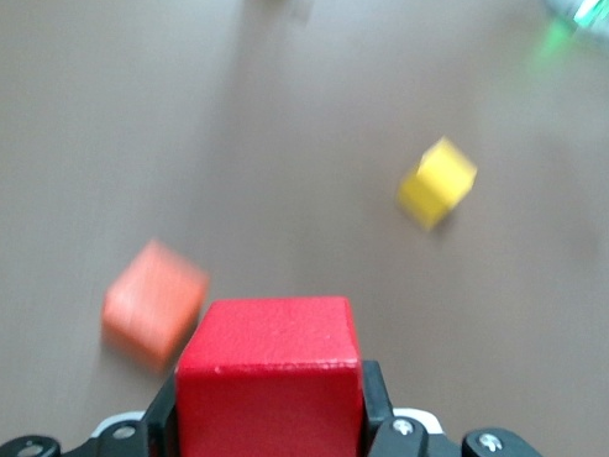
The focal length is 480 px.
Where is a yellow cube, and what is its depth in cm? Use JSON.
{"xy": [431, 190], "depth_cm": 46.0}
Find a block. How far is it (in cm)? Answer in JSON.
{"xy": [269, 367], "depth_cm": 12.0}
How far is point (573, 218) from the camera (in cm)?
58.4
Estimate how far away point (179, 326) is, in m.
0.309
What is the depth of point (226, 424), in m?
0.120
